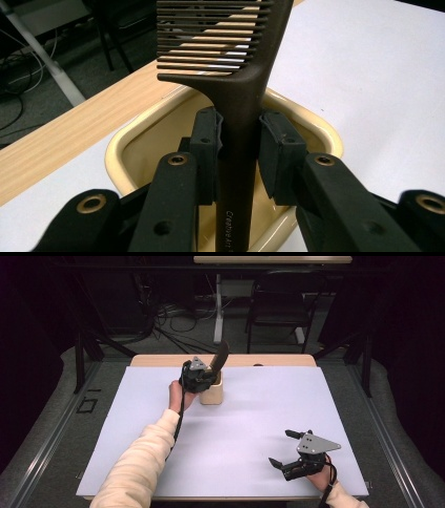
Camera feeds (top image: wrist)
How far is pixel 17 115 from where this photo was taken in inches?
44.82

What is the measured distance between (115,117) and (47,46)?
1.499 meters

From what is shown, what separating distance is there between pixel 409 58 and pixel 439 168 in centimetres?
16.2

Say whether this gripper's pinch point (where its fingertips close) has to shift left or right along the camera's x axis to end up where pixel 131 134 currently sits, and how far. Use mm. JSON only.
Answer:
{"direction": "left", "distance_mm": 52}

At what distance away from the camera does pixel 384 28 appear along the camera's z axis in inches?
13.15

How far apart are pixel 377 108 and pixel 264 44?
0.219 m

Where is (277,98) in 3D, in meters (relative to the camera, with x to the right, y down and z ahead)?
(0.027, -0.013, 0.108)

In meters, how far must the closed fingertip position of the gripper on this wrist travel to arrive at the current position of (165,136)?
0.042

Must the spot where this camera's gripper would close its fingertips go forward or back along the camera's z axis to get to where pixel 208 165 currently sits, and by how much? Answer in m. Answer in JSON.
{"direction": "back", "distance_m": 0.037}

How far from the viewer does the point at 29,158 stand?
0.256 metres

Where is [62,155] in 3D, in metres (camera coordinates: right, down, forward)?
(-0.180, 0.033, 0.255)

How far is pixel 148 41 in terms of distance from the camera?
1.454 meters

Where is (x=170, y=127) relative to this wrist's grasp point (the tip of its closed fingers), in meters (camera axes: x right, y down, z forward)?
(-0.038, -0.006, 0.010)

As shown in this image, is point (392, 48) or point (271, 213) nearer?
point (271, 213)

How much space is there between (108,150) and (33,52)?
1.738m

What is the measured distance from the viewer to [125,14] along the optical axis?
2.859ft

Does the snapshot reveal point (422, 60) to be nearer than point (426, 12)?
Yes

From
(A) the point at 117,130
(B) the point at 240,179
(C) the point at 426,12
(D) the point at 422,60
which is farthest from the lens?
(C) the point at 426,12

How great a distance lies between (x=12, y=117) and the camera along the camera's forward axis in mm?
1131

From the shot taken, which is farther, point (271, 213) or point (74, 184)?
point (74, 184)

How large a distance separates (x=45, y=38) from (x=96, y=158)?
5.151 ft

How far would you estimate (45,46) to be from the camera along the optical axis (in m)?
1.354

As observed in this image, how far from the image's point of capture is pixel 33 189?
0.210 m

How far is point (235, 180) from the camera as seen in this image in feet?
0.318

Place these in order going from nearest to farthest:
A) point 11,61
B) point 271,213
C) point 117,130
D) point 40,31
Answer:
point 271,213
point 117,130
point 40,31
point 11,61

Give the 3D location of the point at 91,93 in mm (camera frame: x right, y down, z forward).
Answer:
(-684, -172, 1193)

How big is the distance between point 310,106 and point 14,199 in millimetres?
302
